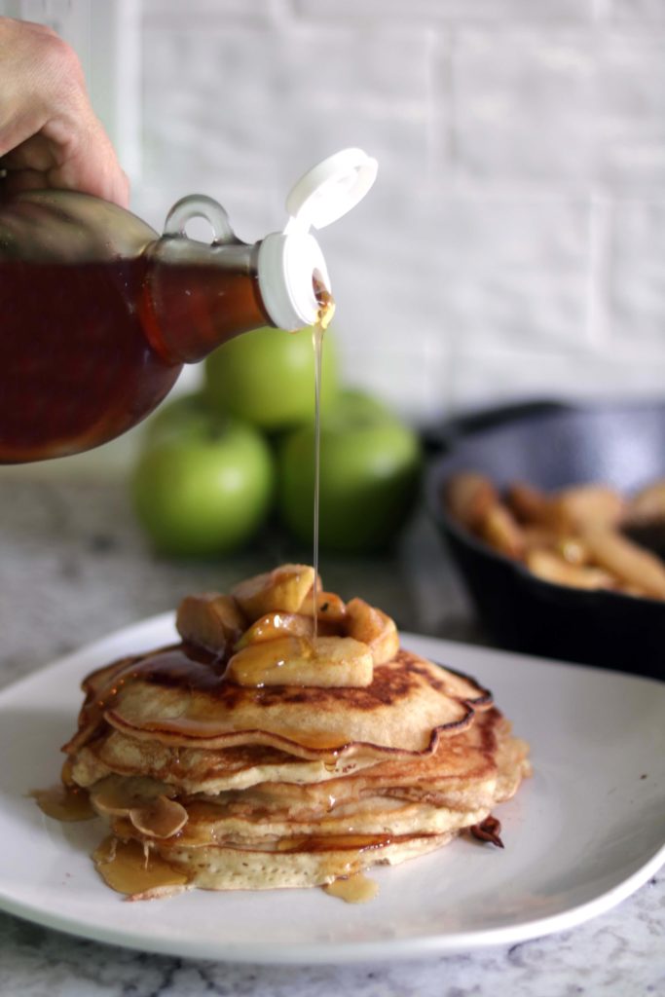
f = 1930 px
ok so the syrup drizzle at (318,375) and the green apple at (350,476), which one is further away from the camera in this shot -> green apple
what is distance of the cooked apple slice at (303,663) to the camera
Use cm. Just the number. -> 55
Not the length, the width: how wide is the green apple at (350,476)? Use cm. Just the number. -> 7
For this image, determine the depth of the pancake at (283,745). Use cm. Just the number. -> 52
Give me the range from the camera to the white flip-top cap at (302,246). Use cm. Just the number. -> 50
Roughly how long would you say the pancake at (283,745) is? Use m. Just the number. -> 0.13
